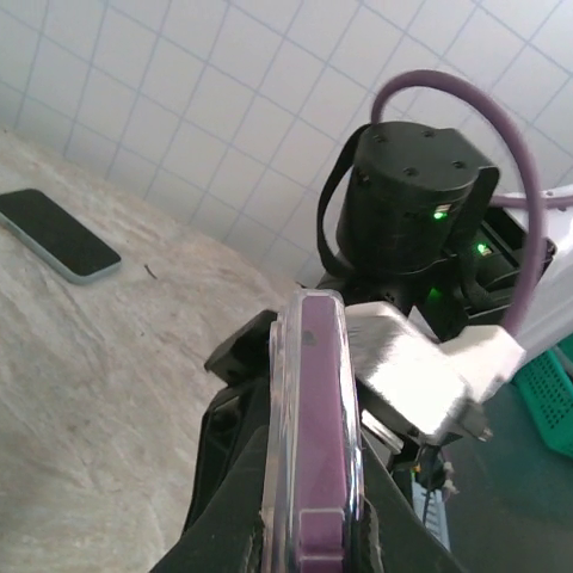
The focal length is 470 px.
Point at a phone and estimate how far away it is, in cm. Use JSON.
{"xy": [61, 241], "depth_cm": 51.9}
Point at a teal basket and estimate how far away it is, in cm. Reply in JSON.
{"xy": [568, 429], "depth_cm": 72.5}
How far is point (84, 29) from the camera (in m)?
0.63
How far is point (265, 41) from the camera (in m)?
0.62
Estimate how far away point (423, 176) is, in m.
0.21
